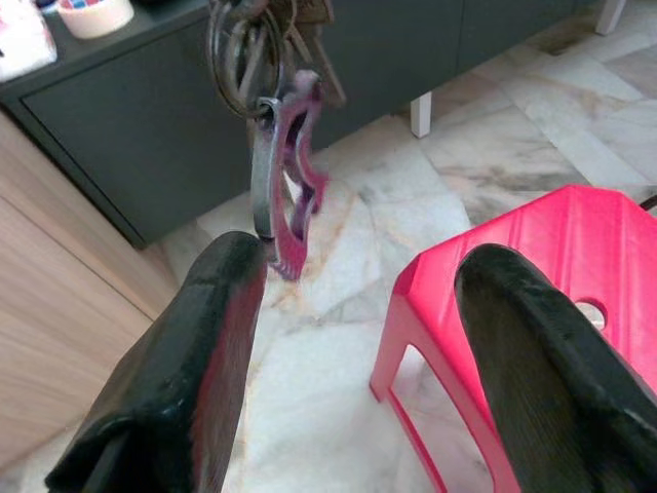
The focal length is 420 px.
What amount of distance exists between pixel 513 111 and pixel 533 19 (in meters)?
0.27

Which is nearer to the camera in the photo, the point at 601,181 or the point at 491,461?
the point at 491,461

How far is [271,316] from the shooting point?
3.029 feet

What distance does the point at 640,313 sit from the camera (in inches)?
14.33

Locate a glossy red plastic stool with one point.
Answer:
[534, 258]

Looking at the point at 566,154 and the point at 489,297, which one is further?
the point at 566,154

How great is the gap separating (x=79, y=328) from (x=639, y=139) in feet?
4.30

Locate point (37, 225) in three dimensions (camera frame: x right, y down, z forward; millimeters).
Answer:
(-339, -21, 475)

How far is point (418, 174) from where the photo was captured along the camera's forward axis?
1107 millimetres

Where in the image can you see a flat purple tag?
(292, 175)

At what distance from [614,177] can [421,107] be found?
0.50m

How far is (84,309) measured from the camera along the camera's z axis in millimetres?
596

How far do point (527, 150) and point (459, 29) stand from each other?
1.301ft

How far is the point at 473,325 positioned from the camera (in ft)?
0.31

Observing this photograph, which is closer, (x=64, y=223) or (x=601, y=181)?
(x=64, y=223)

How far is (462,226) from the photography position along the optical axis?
0.99 metres

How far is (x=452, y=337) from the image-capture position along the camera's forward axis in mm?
379

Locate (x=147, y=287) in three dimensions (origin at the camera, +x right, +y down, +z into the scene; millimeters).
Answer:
(-321, 75, 721)

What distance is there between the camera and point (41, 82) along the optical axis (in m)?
0.53
